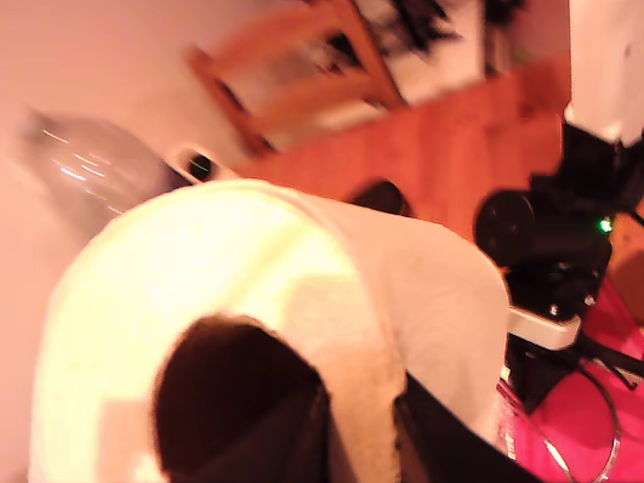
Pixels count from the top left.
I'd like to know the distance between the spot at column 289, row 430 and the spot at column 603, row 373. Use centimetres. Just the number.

49.4

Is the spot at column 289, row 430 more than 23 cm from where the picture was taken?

nope

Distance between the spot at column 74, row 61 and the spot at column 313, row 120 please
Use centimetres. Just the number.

42.8

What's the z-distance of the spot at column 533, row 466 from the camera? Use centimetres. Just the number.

49.5

